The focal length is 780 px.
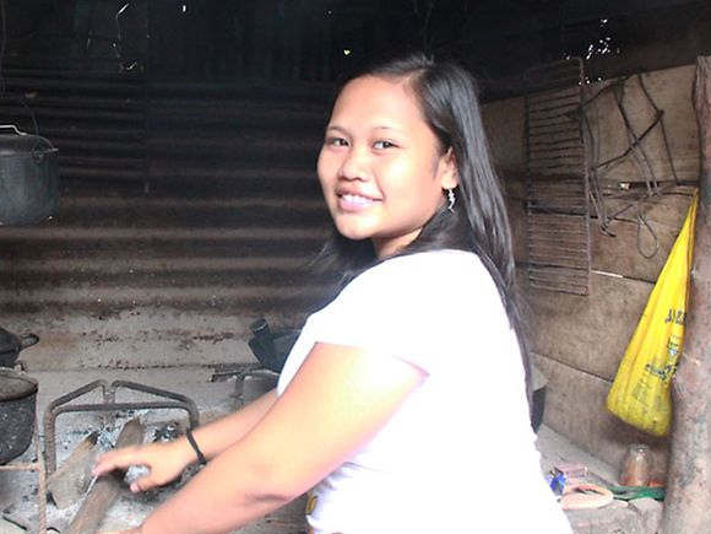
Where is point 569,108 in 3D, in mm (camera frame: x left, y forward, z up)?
(-1075, 4086, 804)

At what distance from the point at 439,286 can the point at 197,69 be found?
4516mm

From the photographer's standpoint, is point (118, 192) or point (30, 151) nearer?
point (30, 151)

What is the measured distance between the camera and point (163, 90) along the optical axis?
17.3 feet

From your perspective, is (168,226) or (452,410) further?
(168,226)

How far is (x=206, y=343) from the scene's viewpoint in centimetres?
556

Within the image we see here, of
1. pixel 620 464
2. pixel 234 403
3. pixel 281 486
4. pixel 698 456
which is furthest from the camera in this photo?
pixel 234 403

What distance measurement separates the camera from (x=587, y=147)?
397 centimetres

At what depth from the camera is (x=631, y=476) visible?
3618mm

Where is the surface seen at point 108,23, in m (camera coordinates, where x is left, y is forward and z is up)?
(1.73, 5.31, 1.70)

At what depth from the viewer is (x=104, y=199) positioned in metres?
5.23

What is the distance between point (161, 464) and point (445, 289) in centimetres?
111

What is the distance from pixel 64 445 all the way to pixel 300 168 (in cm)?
268

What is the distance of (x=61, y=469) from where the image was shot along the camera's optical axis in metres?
2.92

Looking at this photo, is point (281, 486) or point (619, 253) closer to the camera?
point (281, 486)

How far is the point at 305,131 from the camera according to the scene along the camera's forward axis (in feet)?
18.6

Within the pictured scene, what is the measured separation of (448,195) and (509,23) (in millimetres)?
3059

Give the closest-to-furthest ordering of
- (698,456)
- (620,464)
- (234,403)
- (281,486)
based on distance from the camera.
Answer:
(281,486) < (698,456) < (620,464) < (234,403)

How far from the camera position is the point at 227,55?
5636mm

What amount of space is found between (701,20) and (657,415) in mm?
1679

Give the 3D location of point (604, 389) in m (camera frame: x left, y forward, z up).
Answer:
(-1.21, 3.99, -0.60)

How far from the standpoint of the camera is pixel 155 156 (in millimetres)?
5297

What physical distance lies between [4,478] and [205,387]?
1.75 metres
